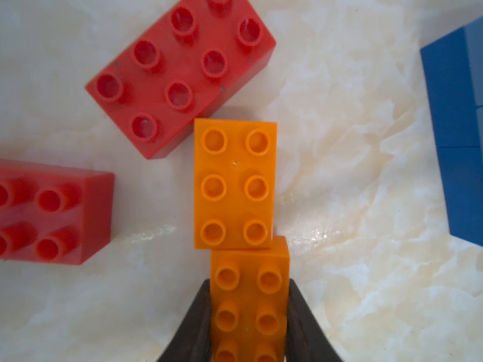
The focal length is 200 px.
As seen in the frame, should the red lego brick at column 38, row 210 be carried up or down to reach the orange brick at column 235, row 146? Return JSON. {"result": "up"}
If the robot picked up the orange brick at column 235, row 146, would it need to carry it left or right to reach the red lego brick at column 38, row 210? Return JSON. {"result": "left"}
Which side of the orange brick at column 235, row 146 is the blue brick at column 460, row 160 on in the image, left or right? Return JSON. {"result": "right"}
Can you confirm whether the orange brick at column 235, row 146 is wider than 2 inches? Return JSON. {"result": false}
